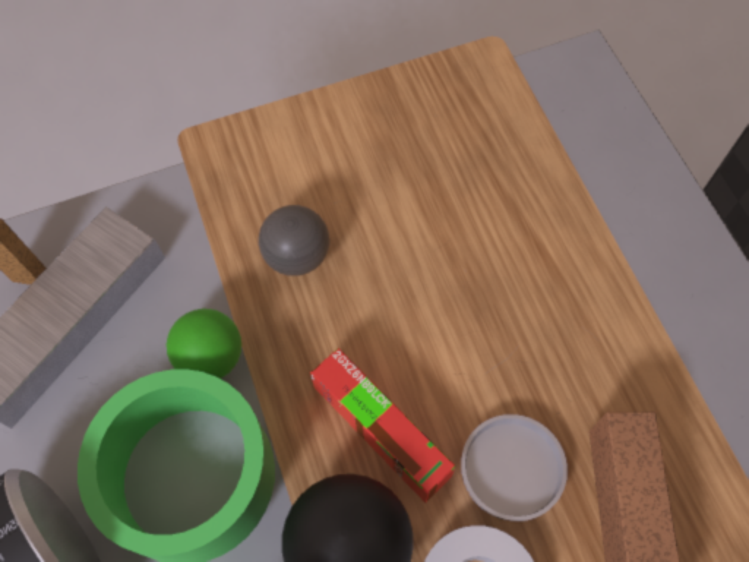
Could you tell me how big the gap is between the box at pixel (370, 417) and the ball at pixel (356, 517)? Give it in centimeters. 1.3
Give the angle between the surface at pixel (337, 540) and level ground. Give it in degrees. 9
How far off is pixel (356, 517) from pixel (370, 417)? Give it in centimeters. 6.7
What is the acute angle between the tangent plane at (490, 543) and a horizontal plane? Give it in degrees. 0
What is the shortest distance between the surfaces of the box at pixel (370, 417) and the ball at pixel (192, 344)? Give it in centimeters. 4.4
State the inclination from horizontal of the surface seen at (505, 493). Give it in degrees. 0
